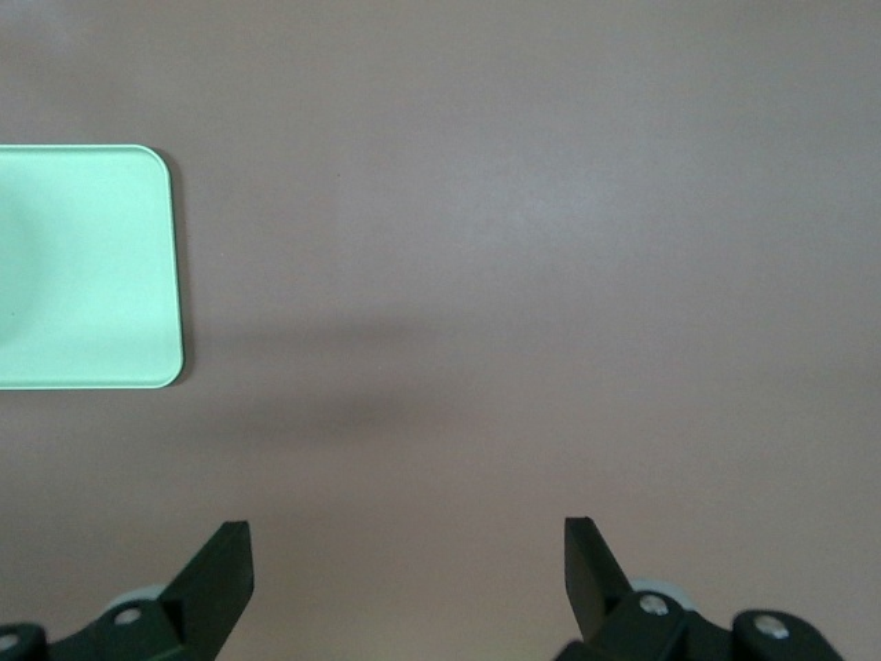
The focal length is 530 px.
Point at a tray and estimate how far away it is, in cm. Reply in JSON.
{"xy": [90, 309], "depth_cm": 59.1}
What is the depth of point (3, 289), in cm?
58.6
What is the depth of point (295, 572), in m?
0.64
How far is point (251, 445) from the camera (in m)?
0.62
